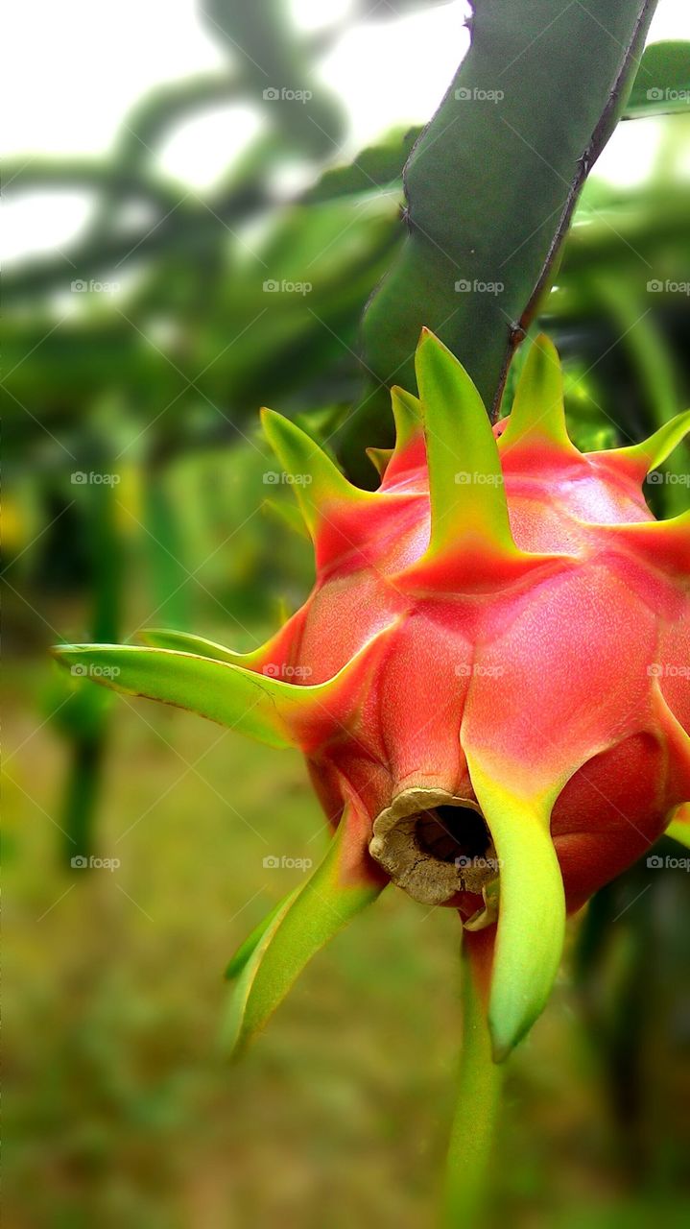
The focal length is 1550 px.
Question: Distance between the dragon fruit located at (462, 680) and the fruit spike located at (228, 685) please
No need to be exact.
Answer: The actual distance between the dragon fruit located at (462, 680) and the fruit spike located at (228, 685) is close to 0.05 m.

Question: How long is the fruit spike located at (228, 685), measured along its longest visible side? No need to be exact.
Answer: The true length of the fruit spike located at (228, 685), not its pixel size, is 0.06 m.

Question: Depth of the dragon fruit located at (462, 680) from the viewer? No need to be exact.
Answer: As far as I can tell, the dragon fruit located at (462, 680) is 0.31 m from the camera.

